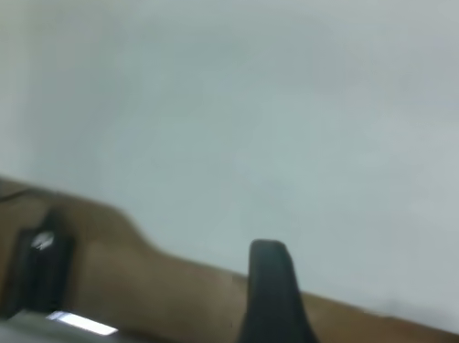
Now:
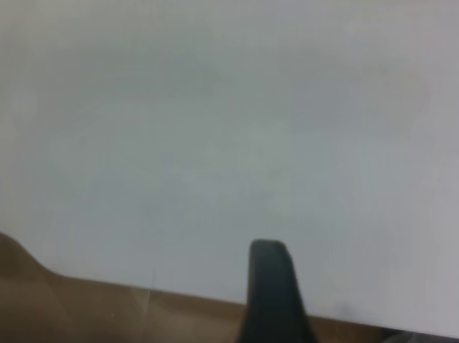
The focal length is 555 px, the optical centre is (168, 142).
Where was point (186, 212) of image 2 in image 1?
[284, 203]
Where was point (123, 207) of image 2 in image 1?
[222, 192]
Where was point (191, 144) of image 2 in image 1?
[295, 136]
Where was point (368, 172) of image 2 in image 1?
out of view
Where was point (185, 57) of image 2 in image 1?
[295, 46]
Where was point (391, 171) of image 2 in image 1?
out of view
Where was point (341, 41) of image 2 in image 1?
out of view
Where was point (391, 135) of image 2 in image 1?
out of view
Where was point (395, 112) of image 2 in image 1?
out of view
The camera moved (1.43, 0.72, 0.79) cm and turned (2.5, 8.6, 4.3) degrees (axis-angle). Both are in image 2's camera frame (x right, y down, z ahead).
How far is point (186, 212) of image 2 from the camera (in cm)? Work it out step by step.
In image 1: (284, 203)
Lens distortion: small
Corrected for the turn = (284, 203) rotated by (-2.5, -8.6, -4.3) degrees = (205, 221)
Shift in x = 205 - 186 = 19 px
Pixels from centre = 205 - 168 = 37 px
Depth = (focal length * move right - pixels from centre * move ahead) / shift = (555 * 1.43 - 37 * 0.79) / 19 = (793.65 - 29.23) / 19 = 764.42 / 19 = 40.2 cm
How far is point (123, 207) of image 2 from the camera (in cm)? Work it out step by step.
In image 1: (222, 192)
Lens distortion: small
Corrected for the turn = (222, 192) rotated by (-2.5, -8.6, -4.3) degrees = (143, 215)
Shift in x = 143 - 123 = 20 px
Pixels from centre = 143 - 168 = -25 px
Depth = (focal length * move right - pixels from centre * move ahead) / shift = (555 * 1.43 - (-25) * 0.79) / 20 = (793.65 - (-19.75)) / 20 = 813.4 / 20 = 40.7 cm
